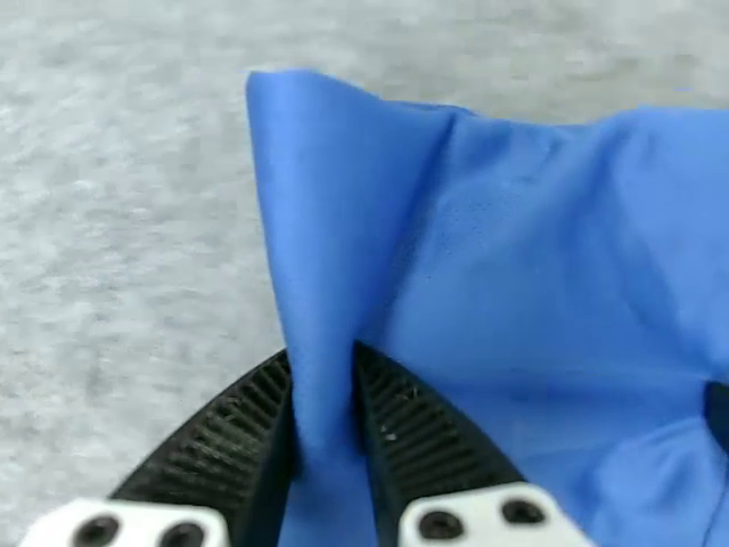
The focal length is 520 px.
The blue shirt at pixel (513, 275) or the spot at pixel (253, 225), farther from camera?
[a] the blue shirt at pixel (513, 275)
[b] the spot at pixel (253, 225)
[b]
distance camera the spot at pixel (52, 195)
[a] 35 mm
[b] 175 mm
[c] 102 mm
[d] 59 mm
[b]
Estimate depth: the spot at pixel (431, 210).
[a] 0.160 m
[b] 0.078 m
[a]
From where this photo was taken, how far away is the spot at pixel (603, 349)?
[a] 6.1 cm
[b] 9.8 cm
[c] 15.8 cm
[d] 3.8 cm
[c]
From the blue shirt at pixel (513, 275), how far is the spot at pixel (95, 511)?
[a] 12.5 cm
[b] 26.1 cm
[a]
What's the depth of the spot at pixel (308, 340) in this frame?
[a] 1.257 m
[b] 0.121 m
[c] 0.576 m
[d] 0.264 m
[b]
